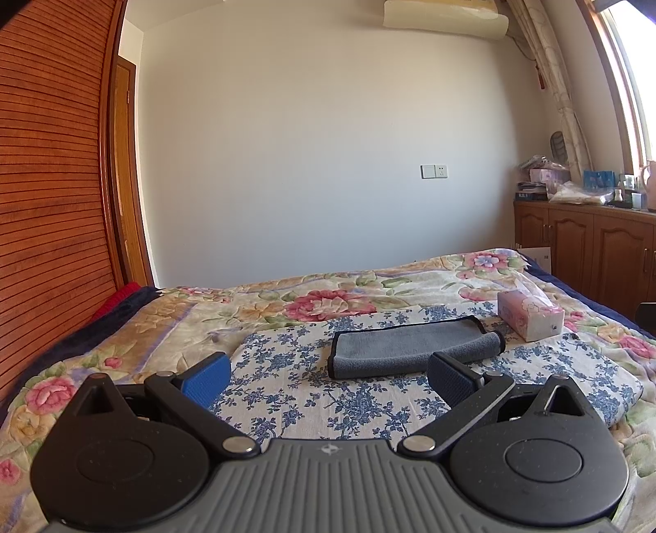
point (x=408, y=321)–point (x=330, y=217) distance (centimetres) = 125
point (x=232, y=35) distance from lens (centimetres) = 144
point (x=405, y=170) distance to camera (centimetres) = 172
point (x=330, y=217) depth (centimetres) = 180
